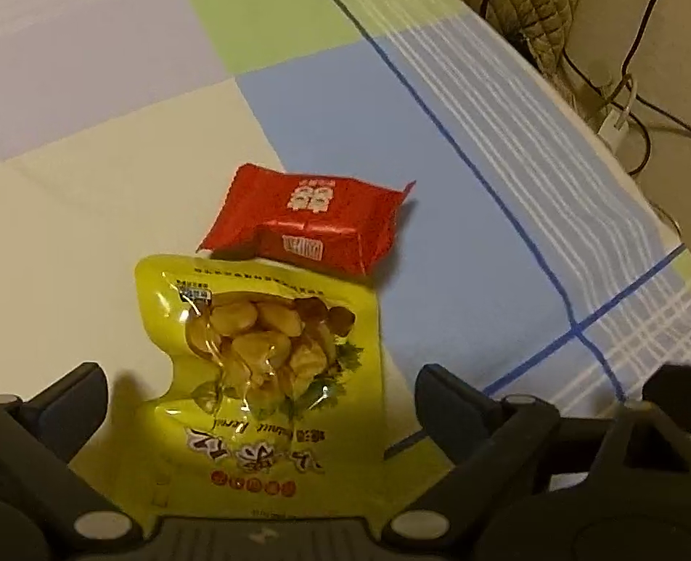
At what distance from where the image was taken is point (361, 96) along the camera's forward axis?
236 millimetres

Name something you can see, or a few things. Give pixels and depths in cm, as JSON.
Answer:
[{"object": "checked tablecloth", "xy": [59, 84], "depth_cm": 21.5}, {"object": "red snack packet", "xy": [313, 218], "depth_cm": 17.2}, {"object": "yellow snack pouch", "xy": [269, 360], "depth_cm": 15.5}]

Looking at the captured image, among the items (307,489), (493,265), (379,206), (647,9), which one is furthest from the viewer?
(647,9)

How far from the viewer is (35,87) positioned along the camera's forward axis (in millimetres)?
212

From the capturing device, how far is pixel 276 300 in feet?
0.545

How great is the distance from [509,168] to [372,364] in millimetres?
115

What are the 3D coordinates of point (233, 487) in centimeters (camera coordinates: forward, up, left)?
(14.6, -6.0, 3.1)

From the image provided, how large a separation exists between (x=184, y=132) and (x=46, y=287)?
87 millimetres

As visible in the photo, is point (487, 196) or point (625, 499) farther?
point (487, 196)

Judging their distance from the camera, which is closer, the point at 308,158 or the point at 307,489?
the point at 307,489

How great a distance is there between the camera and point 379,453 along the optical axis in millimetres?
165

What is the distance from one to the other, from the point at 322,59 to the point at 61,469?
22.3 centimetres

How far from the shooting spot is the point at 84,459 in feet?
0.487

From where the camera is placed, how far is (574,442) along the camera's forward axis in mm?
91

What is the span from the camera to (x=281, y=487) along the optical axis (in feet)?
0.488

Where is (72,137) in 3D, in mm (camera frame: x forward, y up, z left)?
(202, 60, 115)

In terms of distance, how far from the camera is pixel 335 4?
0.266m

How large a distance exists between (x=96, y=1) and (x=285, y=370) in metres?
0.231
